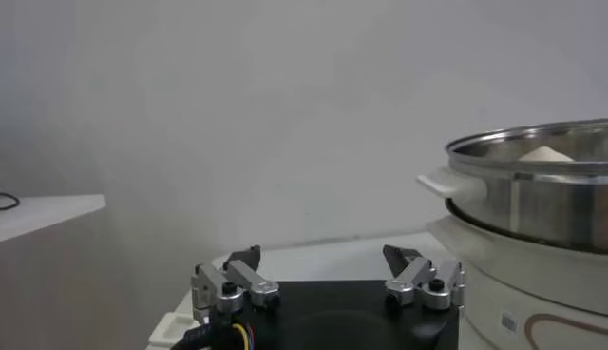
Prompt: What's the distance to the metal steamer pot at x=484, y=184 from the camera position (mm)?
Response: 301 mm

